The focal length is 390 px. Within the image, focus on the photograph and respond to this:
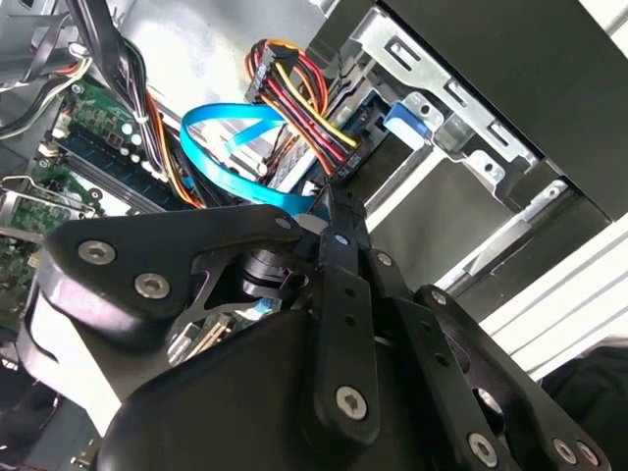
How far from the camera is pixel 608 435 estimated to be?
25.82 inches

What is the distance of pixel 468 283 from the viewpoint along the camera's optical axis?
16.6 centimetres

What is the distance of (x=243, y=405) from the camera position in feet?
0.20

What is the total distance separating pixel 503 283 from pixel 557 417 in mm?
82

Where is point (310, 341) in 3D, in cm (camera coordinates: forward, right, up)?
(7.8, 0.0, -2.2)

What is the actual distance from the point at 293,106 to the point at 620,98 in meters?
0.11

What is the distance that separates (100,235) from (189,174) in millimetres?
189

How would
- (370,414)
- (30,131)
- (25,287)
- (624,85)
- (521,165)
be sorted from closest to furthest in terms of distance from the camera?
1. (370,414)
2. (624,85)
3. (521,165)
4. (30,131)
5. (25,287)

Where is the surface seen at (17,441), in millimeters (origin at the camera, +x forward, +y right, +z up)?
(294, -225, -158)

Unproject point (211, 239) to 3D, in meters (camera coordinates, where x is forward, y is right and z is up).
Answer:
(0.090, -0.023, -0.001)

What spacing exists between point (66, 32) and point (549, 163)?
0.869 ft

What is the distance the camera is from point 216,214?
0.328ft

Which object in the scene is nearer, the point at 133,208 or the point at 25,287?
the point at 133,208

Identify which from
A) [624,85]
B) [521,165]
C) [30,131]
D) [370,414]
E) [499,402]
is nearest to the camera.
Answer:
[370,414]

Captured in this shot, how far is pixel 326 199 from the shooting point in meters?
0.15

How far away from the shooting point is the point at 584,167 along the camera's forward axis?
0.14m

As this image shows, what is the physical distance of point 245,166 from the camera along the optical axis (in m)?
0.32

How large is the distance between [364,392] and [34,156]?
0.35 meters

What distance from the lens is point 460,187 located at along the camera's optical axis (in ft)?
0.77

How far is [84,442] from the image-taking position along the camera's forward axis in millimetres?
333

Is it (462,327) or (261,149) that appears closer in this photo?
(462,327)

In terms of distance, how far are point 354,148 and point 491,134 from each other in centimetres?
4.9

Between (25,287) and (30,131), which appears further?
(25,287)
